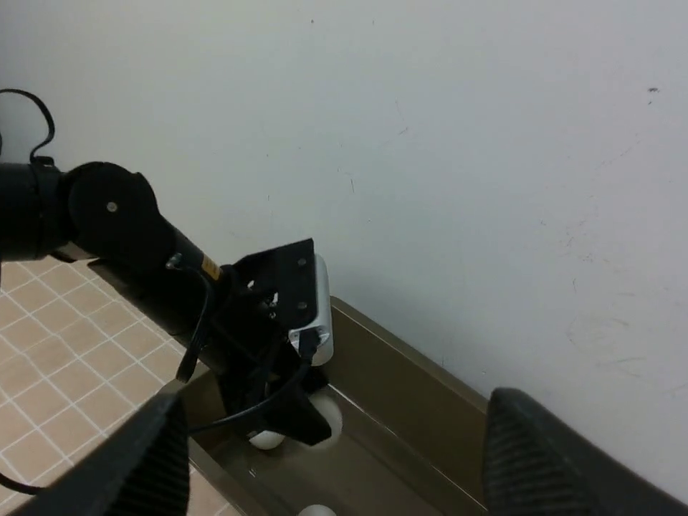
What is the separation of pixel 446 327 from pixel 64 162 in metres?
0.632

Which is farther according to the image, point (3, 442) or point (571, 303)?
point (3, 442)

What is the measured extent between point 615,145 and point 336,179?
24.9cm

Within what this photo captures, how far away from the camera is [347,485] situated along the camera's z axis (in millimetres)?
609

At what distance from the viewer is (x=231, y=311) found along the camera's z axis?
420 mm

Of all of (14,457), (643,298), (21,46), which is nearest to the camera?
(643,298)

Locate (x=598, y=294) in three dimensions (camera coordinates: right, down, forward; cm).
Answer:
(18.5, 2.7, 48.4)

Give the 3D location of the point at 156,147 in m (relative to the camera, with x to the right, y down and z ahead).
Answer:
(-0.221, -0.130, 0.763)

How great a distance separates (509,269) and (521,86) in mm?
147

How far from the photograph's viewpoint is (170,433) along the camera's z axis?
10.3 centimetres

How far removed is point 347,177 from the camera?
0.589 m

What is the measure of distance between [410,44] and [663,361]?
0.963 ft

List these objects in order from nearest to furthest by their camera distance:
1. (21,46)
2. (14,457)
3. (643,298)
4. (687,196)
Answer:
(687,196) → (643,298) → (14,457) → (21,46)

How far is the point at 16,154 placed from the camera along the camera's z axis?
1.023 metres

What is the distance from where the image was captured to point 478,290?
0.554 meters

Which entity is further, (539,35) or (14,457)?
(14,457)

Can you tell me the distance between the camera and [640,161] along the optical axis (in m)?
0.423

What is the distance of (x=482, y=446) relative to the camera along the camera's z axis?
0.594 m

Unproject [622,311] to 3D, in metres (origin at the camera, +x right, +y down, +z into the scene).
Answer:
(0.200, 0.039, 0.478)

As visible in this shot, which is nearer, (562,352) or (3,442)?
(562,352)

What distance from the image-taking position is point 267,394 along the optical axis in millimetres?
436

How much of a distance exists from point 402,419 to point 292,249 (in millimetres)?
285

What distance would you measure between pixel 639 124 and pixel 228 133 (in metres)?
0.397
